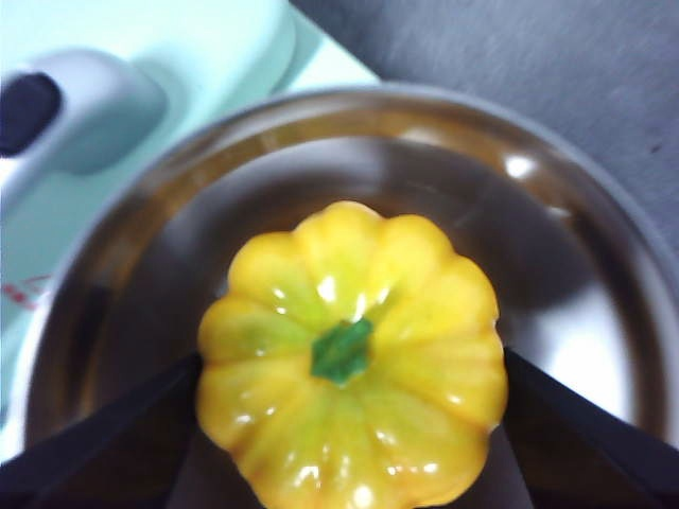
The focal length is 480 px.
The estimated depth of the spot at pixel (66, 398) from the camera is 11.4 centimetres.
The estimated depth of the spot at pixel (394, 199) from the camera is 13.4 centimetres.
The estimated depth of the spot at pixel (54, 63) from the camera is 12.1 centimetres.
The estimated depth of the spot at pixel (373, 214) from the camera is 11.5 centimetres.
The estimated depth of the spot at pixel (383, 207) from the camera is 13.5 centimetres.
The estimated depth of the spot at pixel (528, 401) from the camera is 10.0 centimetres.
